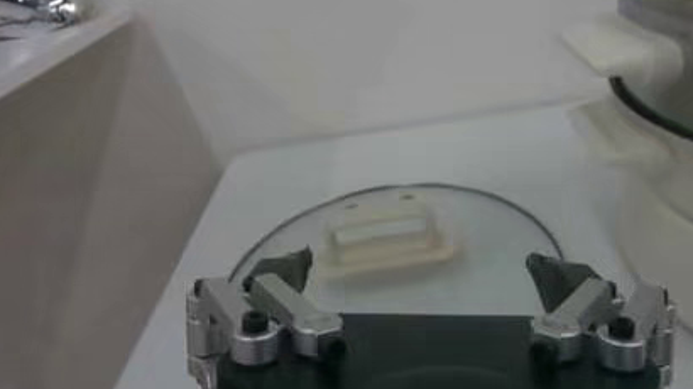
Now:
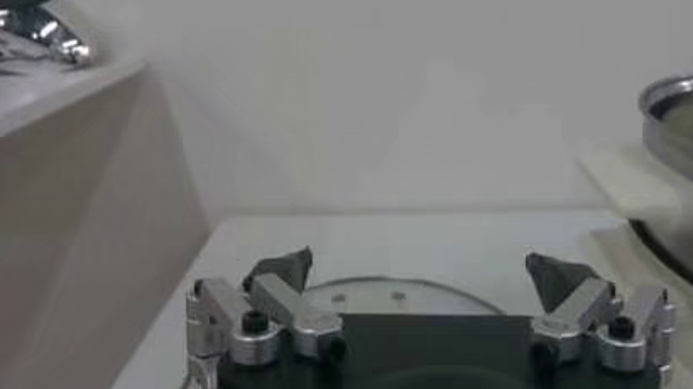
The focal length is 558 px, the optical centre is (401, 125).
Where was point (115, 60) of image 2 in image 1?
[103, 13]
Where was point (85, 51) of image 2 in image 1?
[72, 8]
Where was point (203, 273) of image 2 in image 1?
[223, 205]
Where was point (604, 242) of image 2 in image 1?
[592, 114]
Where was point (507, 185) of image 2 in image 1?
[502, 87]
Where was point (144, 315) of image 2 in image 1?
[175, 257]
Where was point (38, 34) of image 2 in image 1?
out of view
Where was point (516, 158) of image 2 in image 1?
[508, 59]
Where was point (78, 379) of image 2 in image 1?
[124, 324]
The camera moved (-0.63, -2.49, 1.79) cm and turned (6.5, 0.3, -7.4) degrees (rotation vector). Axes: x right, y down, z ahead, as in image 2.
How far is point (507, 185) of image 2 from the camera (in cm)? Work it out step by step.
Match in image 1: (502, 87)
Lens distortion: small
Corrected for the turn = (502, 87) rotated by (-6.5, -0.3, 7.4) degrees = (499, 163)
Disparity in y = 163 - 185 = -22 px
Pixels from centre = 163 - 125 = 38 px
Depth = (focal length * move down - pixels from centre * move ahead) / disparity = (558 * (-2.49) - 38 * 1.79) / (-22) = (-1389.42 - 68.02) / (-22) = -1457.44 / (-22) = 66.2 cm
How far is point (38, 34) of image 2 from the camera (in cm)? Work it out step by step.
Match in image 1: out of view, so can't triangulate
Depth by eye ~ 56.8 cm
